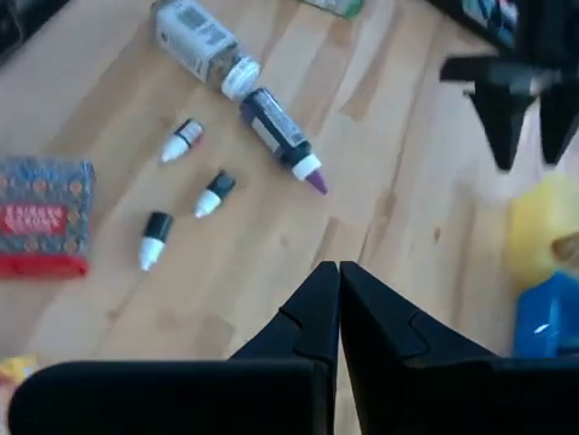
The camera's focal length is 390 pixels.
Question: Find any vials and give the pixel.
Answer: 215,192

Question: Which one is closer up, the spot at pixel 526,94 or the spot at pixel 387,163?
Answer: spot at pixel 526,94

